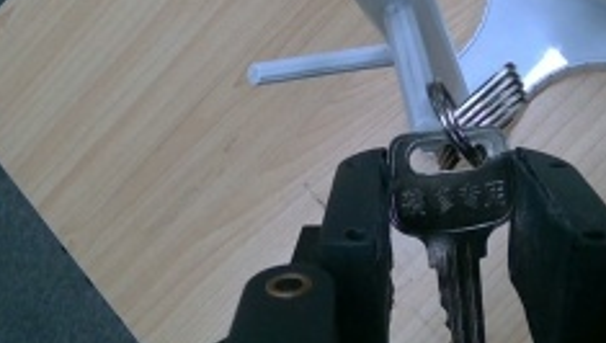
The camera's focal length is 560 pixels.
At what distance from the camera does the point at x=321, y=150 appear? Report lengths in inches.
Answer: 13.6 inches.
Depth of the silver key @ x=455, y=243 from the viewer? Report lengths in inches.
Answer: 3.8 inches.
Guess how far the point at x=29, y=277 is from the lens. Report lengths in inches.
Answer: 47.5 inches.
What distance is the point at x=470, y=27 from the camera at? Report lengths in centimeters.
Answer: 31.9 centimeters.
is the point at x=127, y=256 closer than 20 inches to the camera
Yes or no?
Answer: Yes.
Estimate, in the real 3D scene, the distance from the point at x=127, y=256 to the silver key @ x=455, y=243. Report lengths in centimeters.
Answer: 32.6 centimeters.
